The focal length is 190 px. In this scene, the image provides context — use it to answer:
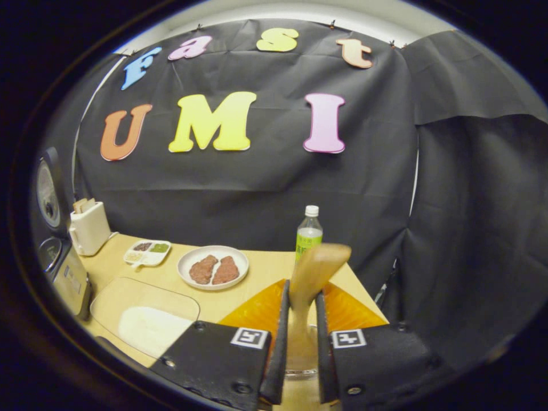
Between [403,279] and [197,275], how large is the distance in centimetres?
91.1

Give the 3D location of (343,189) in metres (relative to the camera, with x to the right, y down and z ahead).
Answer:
(0.281, -0.074, 0.707)

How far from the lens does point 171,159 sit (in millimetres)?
674

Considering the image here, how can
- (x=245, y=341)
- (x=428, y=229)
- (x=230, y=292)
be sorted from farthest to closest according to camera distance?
(x=428, y=229) > (x=230, y=292) > (x=245, y=341)

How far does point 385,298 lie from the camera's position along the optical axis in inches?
30.92

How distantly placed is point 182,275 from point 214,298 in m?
0.118

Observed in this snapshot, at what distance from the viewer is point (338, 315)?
8.1 cm

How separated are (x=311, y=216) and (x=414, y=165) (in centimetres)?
64.1

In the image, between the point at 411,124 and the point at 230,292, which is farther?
the point at 411,124

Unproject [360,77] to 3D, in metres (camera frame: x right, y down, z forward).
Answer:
(0.372, -0.701, 0.587)

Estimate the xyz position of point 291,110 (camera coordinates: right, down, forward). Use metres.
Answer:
(0.056, -0.449, 0.665)

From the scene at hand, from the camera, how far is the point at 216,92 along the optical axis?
63.7 centimetres

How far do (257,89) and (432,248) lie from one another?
3.603 feet

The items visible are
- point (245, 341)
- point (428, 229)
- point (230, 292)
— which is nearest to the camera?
point (245, 341)

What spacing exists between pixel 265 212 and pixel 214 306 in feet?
1.562

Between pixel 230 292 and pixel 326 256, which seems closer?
pixel 326 256

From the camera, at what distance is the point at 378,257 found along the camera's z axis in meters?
0.763

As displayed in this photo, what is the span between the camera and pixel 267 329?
0.242 ft

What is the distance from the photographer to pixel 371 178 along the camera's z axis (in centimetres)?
68.7

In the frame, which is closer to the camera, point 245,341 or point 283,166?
point 245,341

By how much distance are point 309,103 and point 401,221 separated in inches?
29.17

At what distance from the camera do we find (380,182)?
68.0 centimetres

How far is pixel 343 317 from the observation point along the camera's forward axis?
7.9 centimetres
